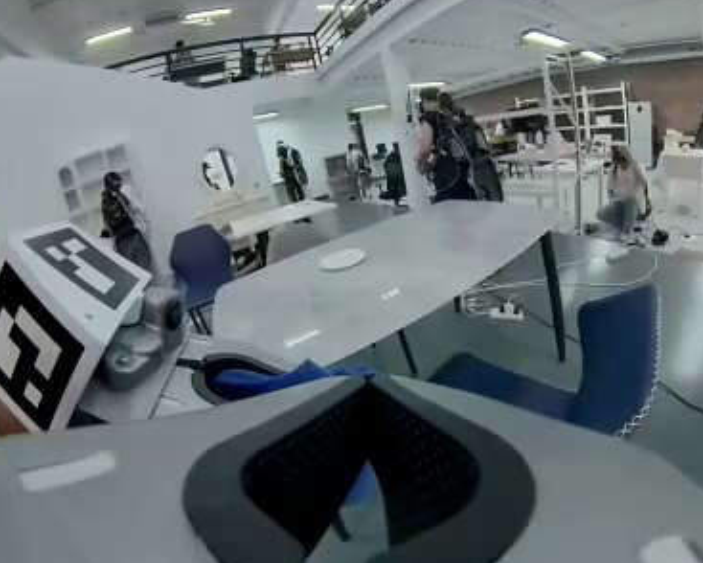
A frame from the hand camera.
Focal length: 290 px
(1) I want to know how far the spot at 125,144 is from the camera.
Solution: about 106.6 in
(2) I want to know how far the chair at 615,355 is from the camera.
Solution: about 15.1 in
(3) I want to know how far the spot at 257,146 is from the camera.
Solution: about 141.5 in
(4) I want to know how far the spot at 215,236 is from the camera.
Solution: about 75.9 in
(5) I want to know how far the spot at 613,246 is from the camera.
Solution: about 68.6 in
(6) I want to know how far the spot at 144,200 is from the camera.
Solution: about 117.5 in
